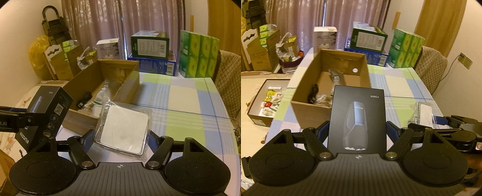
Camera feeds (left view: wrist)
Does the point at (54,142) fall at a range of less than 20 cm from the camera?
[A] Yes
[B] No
[A] Yes
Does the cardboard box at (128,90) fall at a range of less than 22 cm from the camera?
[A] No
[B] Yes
[A] No
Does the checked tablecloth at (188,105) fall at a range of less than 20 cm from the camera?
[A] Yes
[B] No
[B] No
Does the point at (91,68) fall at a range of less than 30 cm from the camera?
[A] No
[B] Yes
[A] No
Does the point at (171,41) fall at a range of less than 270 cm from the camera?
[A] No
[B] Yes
[B] Yes
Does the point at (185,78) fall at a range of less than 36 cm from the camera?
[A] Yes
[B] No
[B] No
